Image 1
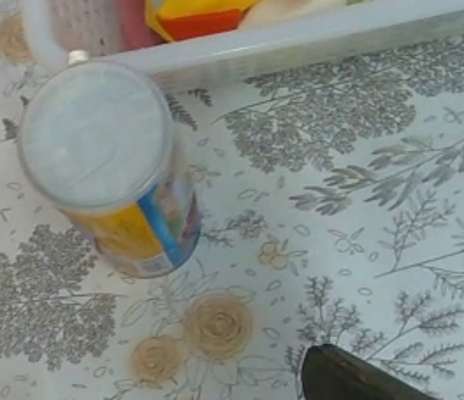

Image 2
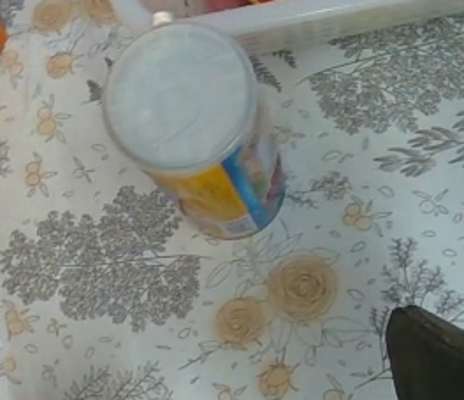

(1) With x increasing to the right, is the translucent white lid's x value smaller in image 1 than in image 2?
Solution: Yes
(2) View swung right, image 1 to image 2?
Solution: No
